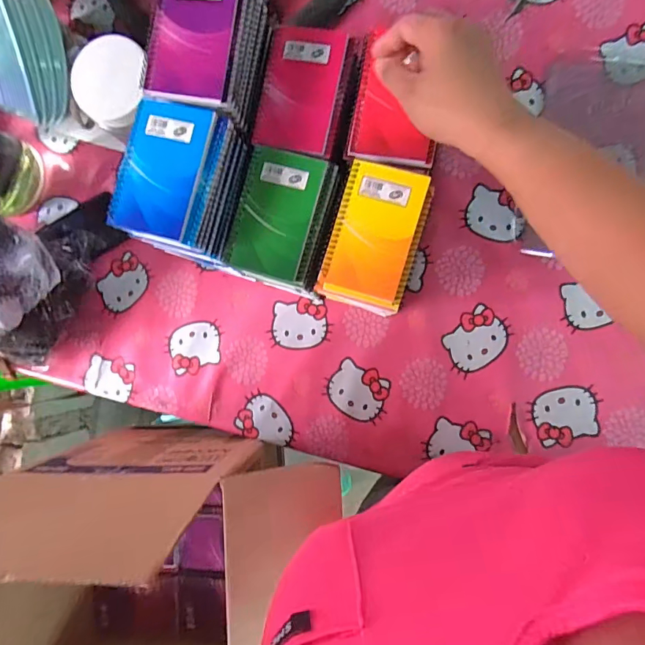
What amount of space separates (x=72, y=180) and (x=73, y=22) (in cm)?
23.6

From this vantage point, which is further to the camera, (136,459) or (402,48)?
(136,459)

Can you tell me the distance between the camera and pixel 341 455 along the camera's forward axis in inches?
23.43

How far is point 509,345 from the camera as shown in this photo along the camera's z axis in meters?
0.576

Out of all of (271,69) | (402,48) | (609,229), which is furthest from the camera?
(271,69)

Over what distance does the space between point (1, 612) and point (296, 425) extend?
15.71 inches

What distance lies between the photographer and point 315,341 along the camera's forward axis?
1.989ft

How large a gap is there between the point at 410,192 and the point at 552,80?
0.996 feet

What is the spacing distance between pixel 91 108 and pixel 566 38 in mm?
604

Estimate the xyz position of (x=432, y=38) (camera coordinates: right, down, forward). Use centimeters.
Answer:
(7.7, -20.0, 30.5)

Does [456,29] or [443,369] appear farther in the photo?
[443,369]

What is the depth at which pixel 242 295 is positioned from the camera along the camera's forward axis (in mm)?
618

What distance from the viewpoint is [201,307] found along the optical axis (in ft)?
2.076

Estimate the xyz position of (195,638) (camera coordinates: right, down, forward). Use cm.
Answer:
(-18.3, 45.4, 62.4)

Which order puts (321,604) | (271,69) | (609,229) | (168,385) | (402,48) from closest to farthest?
1. (321,604)
2. (609,229)
3. (402,48)
4. (271,69)
5. (168,385)

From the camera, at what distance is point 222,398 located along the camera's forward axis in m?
0.619

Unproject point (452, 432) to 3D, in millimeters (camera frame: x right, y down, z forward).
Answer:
(174, 148, 581)

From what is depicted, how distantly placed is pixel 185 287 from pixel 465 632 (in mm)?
547

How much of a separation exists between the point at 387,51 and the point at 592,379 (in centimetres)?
46.6

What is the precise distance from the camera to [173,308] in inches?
25.02

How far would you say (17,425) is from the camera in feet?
2.933

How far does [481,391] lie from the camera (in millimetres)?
578

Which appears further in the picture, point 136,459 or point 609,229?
point 136,459
